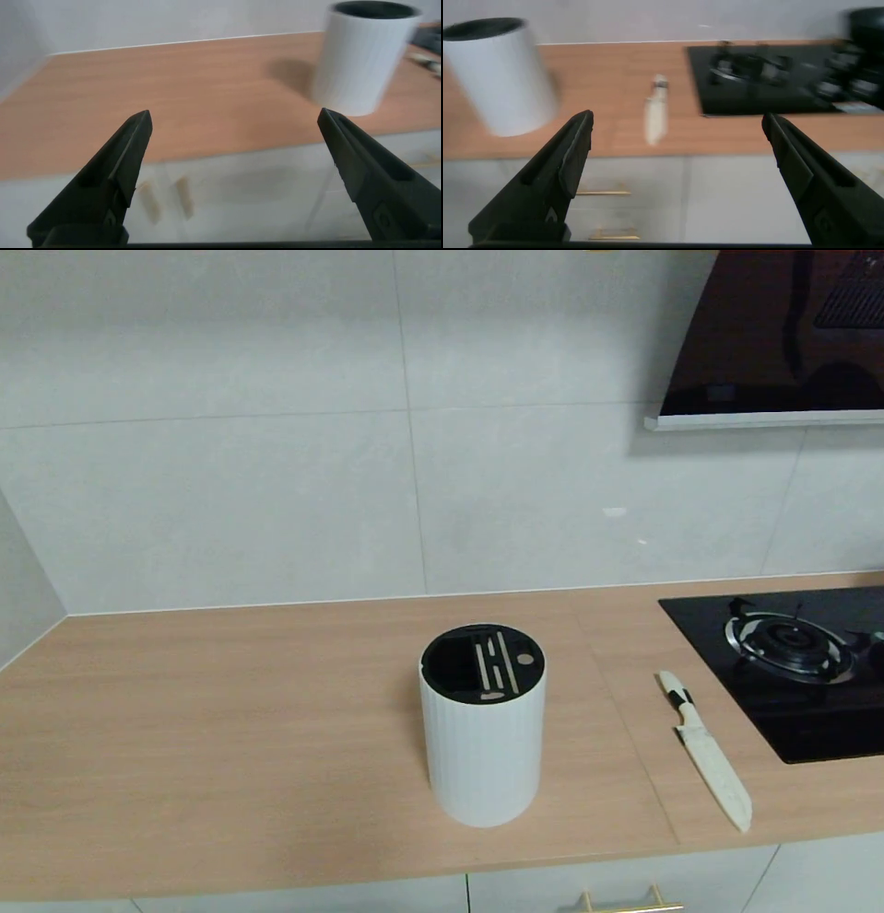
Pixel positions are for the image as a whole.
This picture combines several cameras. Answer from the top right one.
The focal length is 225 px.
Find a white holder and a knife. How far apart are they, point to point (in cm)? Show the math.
White holder: at (502, 72), depth ≈ 37.7 cm
Knife: at (655, 118), depth ≈ 47.5 cm
Difference across the image ≈ 27.0 cm
Depth difference = 47.5 − 37.7 = 9.8 cm
Straight-line distance = √(difference across the image² + depth difference²) = √(27.0² + 9.8²) = 28.7 cm
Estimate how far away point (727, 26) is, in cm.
83.9
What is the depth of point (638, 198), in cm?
56.1
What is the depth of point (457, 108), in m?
0.540
